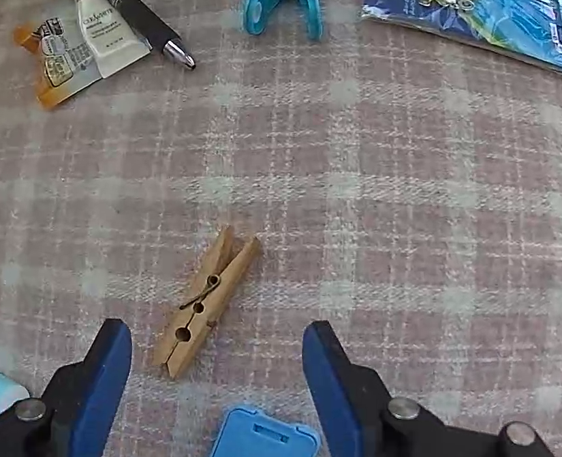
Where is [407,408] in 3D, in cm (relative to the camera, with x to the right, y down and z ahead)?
(2.8, 3.7, 8.0)

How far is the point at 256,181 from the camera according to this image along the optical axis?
16.0 centimetres

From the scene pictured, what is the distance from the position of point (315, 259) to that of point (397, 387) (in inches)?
2.27

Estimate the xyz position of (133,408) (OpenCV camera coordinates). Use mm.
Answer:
(-57, 73, 149)

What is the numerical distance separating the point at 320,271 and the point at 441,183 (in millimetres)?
58

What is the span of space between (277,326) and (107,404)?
2.94 inches

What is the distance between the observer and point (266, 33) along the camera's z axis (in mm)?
170

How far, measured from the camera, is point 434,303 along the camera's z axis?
148 mm

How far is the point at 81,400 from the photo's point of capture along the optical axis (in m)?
0.076

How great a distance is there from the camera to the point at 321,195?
157 mm

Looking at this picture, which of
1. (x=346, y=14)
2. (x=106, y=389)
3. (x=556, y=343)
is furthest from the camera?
(x=346, y=14)

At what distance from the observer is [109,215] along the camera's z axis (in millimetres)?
162

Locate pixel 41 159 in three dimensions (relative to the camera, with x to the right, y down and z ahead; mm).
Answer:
(-110, -32, 170)

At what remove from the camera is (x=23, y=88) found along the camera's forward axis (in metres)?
0.178

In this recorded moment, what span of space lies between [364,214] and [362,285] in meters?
0.026

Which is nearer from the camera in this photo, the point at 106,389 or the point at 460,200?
the point at 106,389

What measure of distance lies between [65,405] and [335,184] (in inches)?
4.66

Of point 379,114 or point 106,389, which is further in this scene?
point 379,114

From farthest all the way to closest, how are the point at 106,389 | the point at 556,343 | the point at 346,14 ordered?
the point at 346,14 > the point at 556,343 > the point at 106,389

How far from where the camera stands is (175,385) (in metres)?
0.150

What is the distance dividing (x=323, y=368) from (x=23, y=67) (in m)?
0.205

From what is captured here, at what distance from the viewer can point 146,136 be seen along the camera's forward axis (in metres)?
0.166
